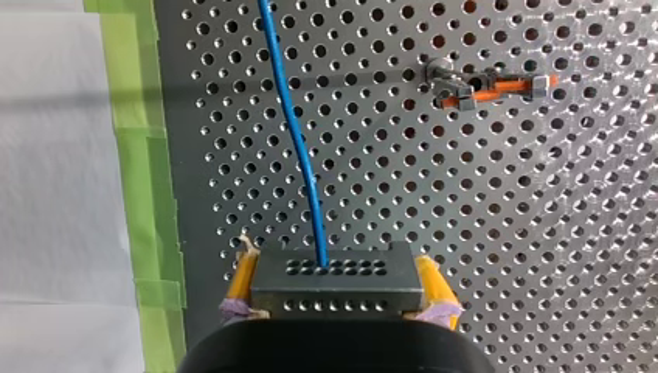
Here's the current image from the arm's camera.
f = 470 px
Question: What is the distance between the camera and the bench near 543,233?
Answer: approx. 34.9 centimetres

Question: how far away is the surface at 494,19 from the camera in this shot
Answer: approx. 30.8 centimetres

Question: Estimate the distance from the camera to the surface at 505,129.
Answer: approx. 32.8 centimetres

